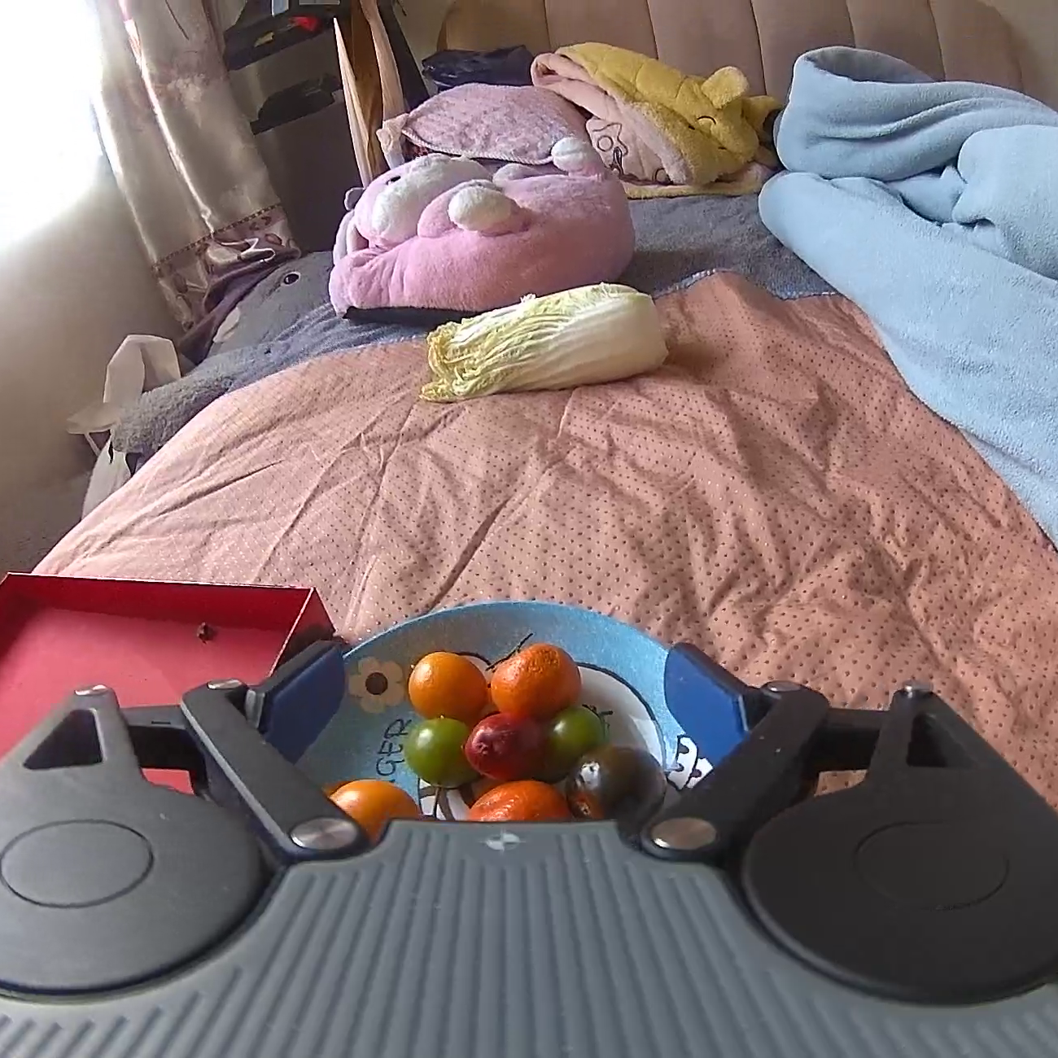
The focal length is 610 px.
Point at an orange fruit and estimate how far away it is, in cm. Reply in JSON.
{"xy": [539, 681], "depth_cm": 24.9}
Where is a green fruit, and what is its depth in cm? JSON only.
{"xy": [435, 744], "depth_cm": 24.0}
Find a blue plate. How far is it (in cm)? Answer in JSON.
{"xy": [621, 662], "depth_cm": 26.9}
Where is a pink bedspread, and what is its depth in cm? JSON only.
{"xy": [761, 501], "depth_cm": 32.6}
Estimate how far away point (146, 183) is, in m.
1.272
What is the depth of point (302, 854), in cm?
5.3
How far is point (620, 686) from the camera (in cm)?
26.7
